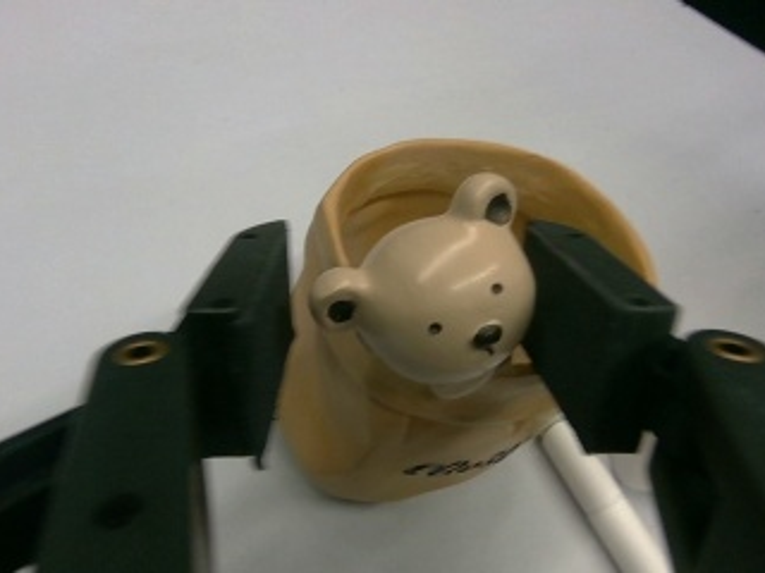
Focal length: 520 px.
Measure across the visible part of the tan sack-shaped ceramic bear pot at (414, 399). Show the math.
Real span ~ 9.9 cm
Opposite edges: (319, 484), (541, 159)
Span in the image = sqrt((541 - 319)**2 + (484 - 159)**2) = 394 px
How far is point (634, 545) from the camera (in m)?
0.15
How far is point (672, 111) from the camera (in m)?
0.33
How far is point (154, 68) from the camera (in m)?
0.25
